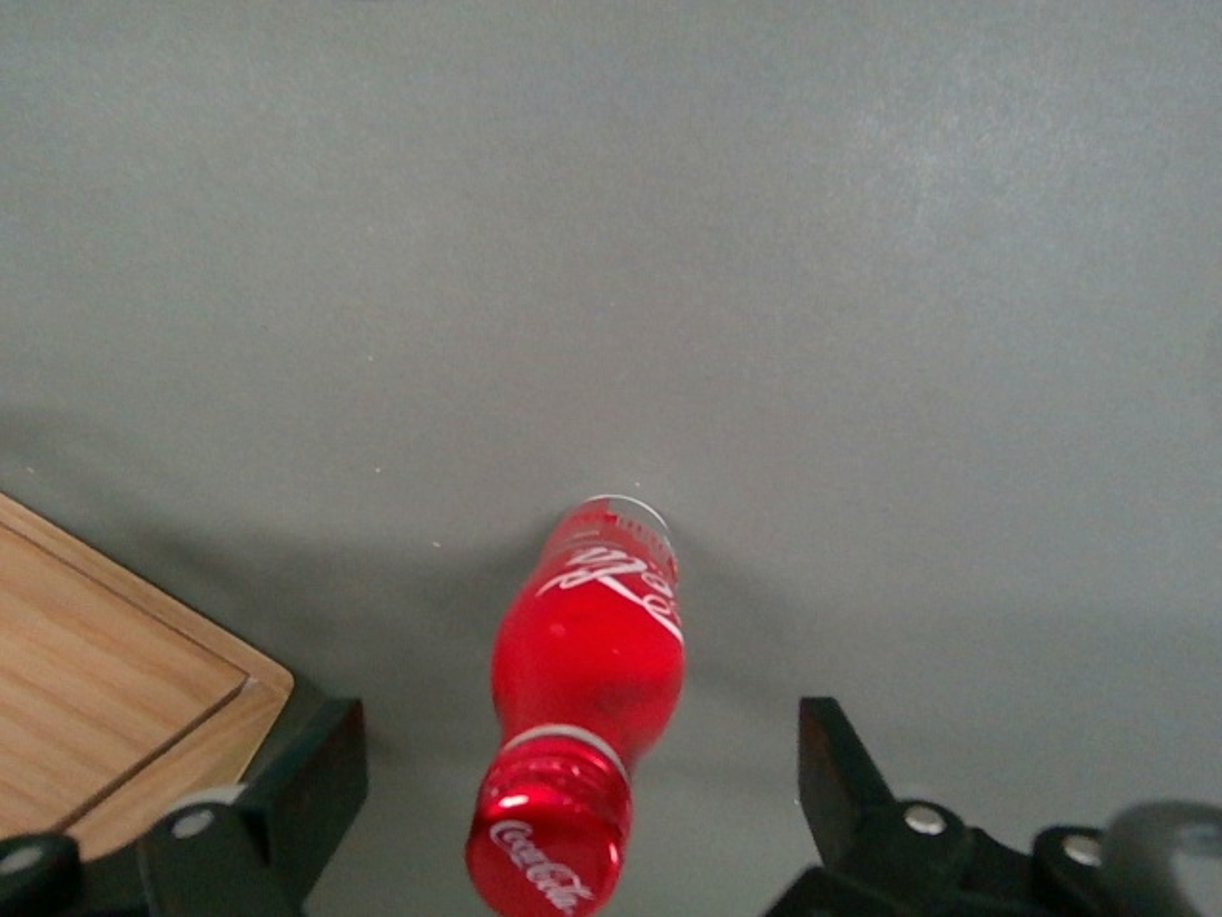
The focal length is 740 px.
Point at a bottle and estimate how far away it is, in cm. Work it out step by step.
Position in the image: (587, 654)
Endpoints: (492, 696), (667, 720)
Apparent size = sqrt((667 - 492)^2 + (720 - 696)^2) = 177 px
Physical size ≈ 4.3 cm
Depth = focal length * physical size / apparent size = 740 * 4.3 / 177 = 18.0 cm
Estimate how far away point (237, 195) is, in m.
0.29
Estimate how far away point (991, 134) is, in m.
0.28
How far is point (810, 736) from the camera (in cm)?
12.9
